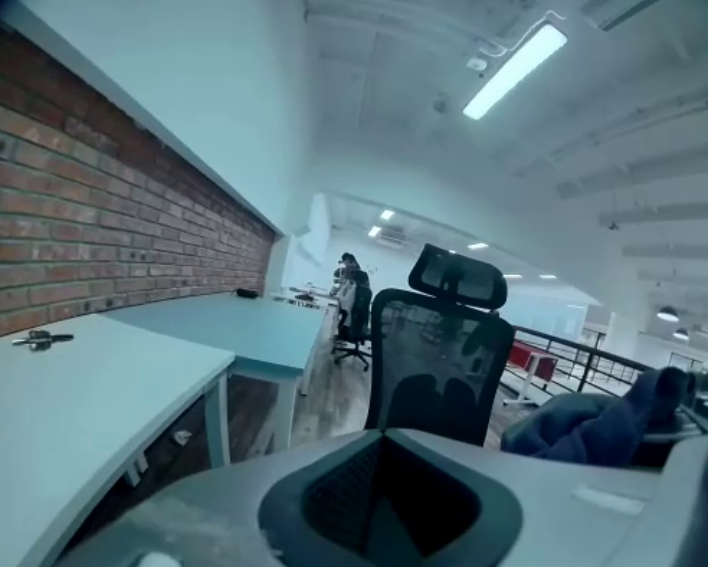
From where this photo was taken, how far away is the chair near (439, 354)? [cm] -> 61.3 cm.
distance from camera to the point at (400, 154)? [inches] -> 106.3 in.
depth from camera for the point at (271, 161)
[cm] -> 162.0 cm.
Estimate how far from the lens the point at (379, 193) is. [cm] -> 270.3 cm.
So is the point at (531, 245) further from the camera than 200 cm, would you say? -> Yep.
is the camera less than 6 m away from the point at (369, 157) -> Yep.
